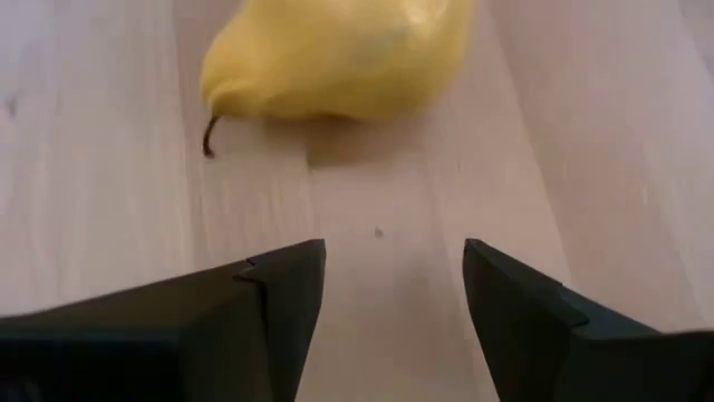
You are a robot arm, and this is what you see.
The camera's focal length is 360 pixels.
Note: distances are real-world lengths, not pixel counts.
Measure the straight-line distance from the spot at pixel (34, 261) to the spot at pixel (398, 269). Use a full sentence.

The spot at pixel (34, 261) and the spot at pixel (398, 269) are 13.3 cm apart.

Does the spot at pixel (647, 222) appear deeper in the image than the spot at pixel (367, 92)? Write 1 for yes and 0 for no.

1

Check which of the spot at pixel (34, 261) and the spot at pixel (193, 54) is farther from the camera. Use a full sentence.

Between the spot at pixel (34, 261) and the spot at pixel (193, 54), the object deeper in the scene is the spot at pixel (193, 54).

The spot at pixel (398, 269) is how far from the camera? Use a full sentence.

Seen from the camera, the spot at pixel (398, 269) lies at a depth of 13.6 cm.

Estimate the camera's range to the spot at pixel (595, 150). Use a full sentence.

The camera sees the spot at pixel (595, 150) at a depth of 15.2 cm.

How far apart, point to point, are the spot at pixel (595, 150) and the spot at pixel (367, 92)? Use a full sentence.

The direct distance between the spot at pixel (595, 150) and the spot at pixel (367, 92) works out to 10.3 cm.

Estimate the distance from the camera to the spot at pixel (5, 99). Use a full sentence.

Measured from the camera, the spot at pixel (5, 99) is 14.4 cm away.

